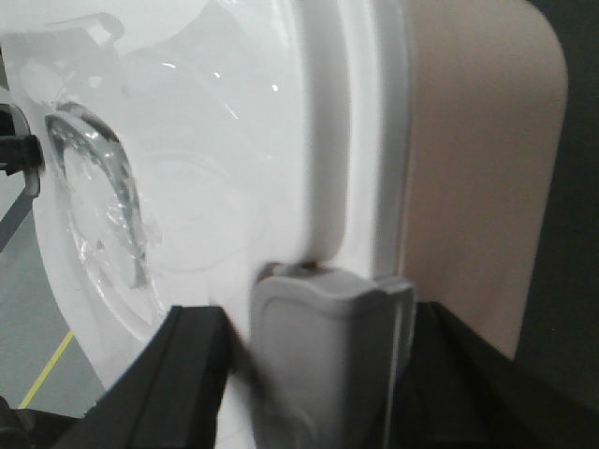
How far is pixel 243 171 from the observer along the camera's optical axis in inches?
3.89

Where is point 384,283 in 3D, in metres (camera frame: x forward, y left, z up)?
(0.083, -0.015, -0.013)

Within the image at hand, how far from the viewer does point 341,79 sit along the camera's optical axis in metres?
0.080

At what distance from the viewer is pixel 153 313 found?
0.175 meters

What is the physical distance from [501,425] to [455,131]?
5.1cm

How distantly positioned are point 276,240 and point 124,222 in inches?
3.60

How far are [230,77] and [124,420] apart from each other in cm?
6.4

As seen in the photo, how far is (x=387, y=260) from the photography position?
3.40 inches

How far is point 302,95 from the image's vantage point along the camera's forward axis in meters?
0.079

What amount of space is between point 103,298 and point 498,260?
0.599 ft

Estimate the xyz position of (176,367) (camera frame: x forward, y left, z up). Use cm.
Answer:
(8.2, 2.2, -2.8)

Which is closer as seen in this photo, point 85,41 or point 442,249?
point 442,249

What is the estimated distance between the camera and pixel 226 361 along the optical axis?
100 mm

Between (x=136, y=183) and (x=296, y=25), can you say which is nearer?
(x=296, y=25)

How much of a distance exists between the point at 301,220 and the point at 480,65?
0.046 meters

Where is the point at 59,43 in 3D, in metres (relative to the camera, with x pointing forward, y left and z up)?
(0.170, 0.087, 0.060)

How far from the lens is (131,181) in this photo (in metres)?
0.151

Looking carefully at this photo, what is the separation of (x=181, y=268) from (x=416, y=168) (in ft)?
0.267

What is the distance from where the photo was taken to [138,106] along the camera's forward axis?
13.3 cm

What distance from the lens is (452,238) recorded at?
0.098 metres

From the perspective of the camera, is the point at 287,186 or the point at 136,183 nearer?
the point at 287,186

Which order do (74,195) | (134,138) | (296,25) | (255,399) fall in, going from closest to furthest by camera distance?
(296,25), (255,399), (134,138), (74,195)

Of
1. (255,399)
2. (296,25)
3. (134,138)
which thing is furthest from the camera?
(134,138)
